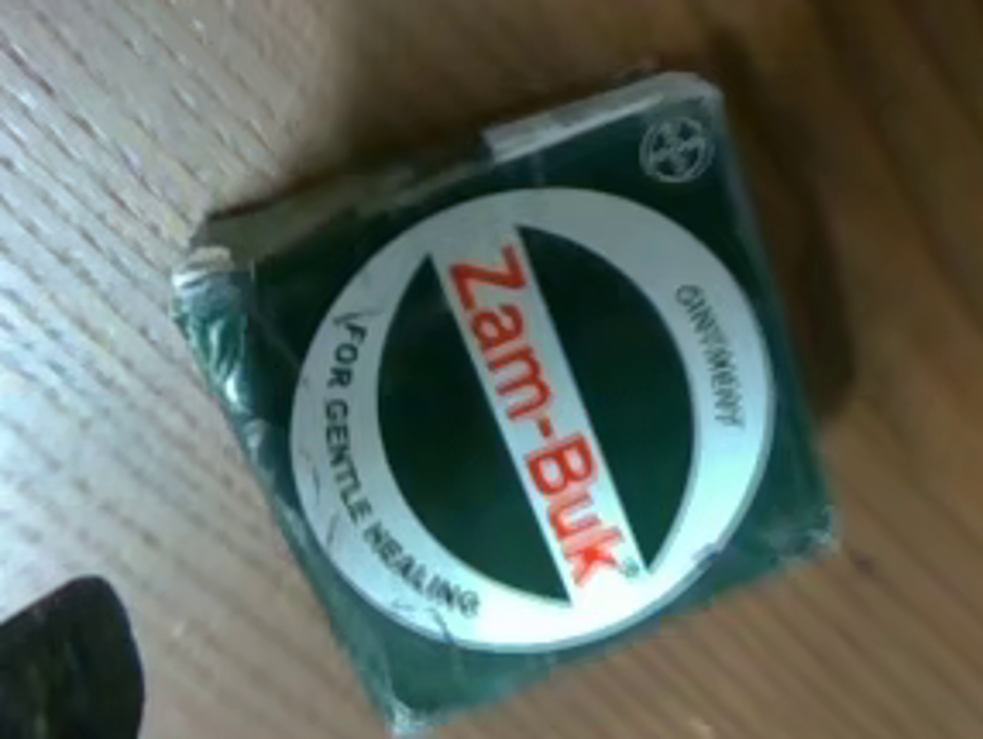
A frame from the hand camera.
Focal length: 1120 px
(1) How wide should I open the fingers to get around the green box?
(1) 106 mm
(2) 335 mm
(3) 60 mm
(4) 188 mm
Solution: (3)
(2) For this image, determine the depth of the green box.
(1) 203 mm
(2) 70 mm
(3) 41 mm
(4) 120 mm
Solution: (4)
